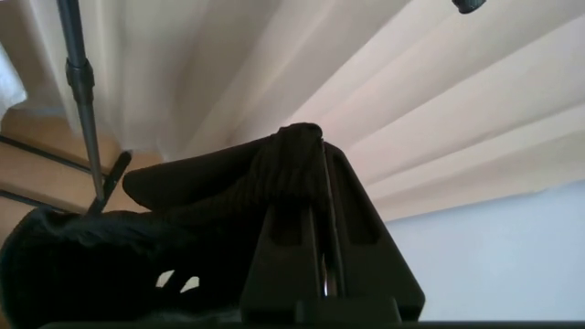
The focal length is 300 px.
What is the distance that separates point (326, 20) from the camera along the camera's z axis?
1.578 ft

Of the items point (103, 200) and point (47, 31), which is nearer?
point (47, 31)

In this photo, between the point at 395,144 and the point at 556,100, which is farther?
the point at 395,144

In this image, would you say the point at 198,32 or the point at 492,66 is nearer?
the point at 492,66

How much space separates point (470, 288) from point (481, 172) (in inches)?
12.31

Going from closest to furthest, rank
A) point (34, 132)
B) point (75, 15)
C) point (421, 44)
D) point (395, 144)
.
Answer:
point (75, 15), point (421, 44), point (395, 144), point (34, 132)

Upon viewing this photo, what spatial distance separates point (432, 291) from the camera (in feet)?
2.856

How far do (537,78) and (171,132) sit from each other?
38.18 inches

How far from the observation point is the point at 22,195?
945mm

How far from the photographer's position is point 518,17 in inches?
15.36

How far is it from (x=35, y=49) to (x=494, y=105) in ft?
3.347

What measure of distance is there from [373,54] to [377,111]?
0.165 meters

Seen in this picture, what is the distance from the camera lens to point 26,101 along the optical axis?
3.341 feet

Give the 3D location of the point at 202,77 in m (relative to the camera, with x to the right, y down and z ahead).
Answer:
(-0.210, -0.206, 0.696)

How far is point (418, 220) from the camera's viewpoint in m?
1.025

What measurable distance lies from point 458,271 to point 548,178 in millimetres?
333

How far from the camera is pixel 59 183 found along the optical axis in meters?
1.009

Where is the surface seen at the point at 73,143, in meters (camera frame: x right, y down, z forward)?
(-0.796, -0.075, 1.066)

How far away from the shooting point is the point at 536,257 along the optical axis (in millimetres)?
689

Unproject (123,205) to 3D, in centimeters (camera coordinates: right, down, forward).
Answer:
(-62.3, 15.1, 109.0)

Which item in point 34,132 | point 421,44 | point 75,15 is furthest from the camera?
point 34,132

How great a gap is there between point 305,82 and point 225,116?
0.292m

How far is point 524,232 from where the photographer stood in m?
0.730
